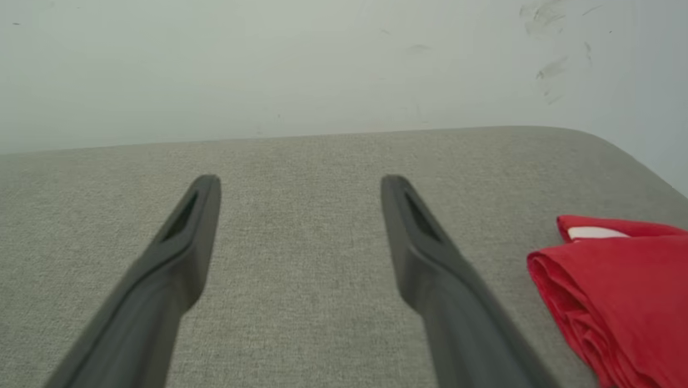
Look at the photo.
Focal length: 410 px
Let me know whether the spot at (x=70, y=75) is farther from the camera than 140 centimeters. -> No
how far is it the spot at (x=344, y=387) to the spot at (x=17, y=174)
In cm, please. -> Around 47.6 centimeters
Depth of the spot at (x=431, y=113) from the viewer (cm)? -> Around 69.4 centimeters
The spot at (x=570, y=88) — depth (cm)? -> Around 67.8 centimeters
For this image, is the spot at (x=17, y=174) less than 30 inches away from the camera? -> Yes
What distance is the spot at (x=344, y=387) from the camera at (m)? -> Around 0.240 meters
